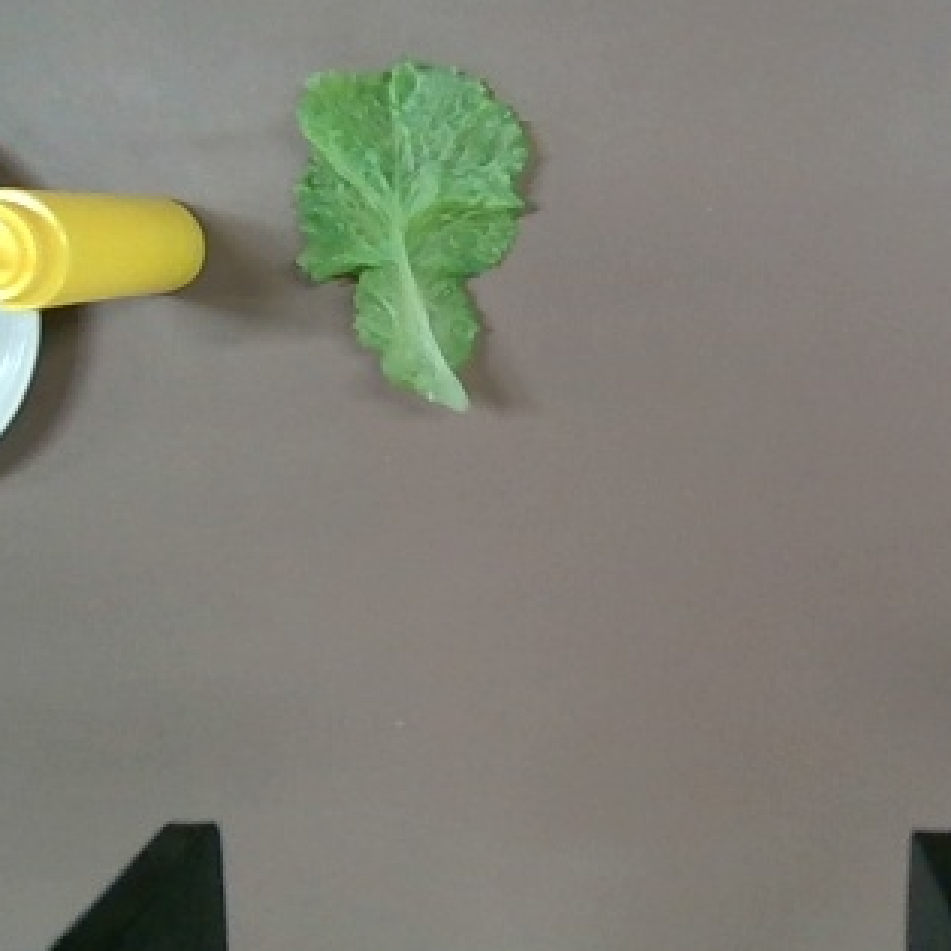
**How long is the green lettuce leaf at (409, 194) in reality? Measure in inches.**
6.2 inches.

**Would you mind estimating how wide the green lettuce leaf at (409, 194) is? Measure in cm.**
10.3 centimetres.

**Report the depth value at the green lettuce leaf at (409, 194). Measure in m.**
0.564 metres.

